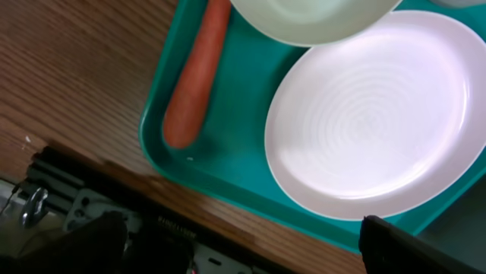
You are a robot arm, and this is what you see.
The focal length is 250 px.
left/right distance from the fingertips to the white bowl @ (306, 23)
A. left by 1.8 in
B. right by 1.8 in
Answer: B
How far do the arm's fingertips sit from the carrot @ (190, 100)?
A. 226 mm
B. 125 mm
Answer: B
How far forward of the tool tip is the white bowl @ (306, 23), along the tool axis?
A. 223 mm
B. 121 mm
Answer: B
